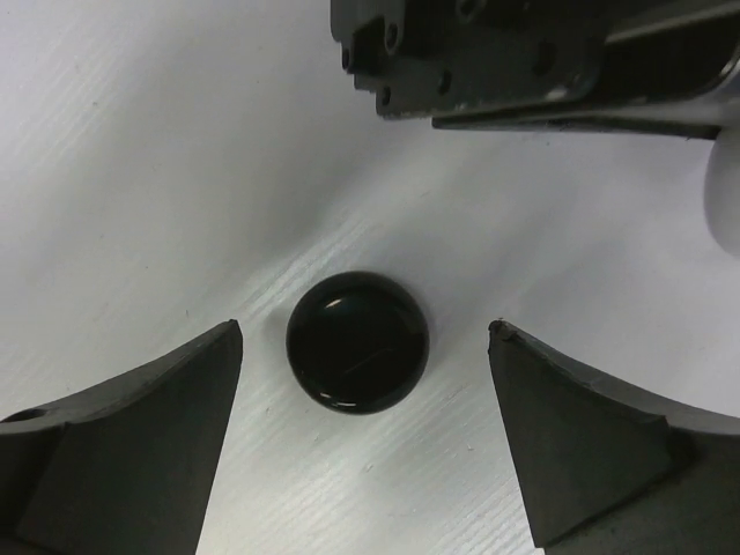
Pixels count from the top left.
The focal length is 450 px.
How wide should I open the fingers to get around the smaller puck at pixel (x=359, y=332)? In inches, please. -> 1.9
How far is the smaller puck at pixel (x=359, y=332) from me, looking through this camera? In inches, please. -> 5.8
